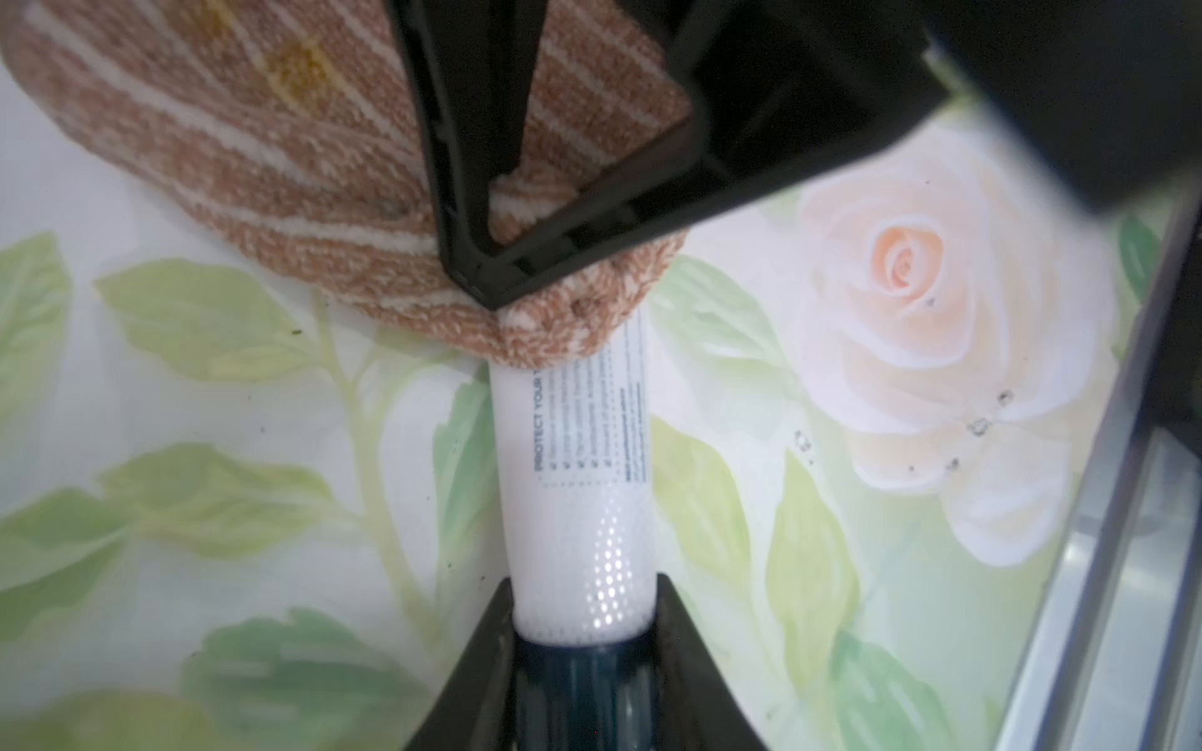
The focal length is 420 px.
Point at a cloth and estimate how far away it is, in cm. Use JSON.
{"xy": [248, 102], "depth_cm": 9.9}
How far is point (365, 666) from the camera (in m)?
0.090
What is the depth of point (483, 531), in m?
0.099
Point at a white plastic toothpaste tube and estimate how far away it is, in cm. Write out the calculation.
Position in the image: (570, 415)
Endpoints: (501, 486), (650, 476)
Size in pixels = sqrt((650 - 501)^2 + (486 - 476)^2) = 149 px
Actual size: about 3.2 cm
Depth = focal length * actual size / size in pixels = 420 * 3.2 / 149 = 9.0 cm
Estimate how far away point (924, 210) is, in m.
0.144
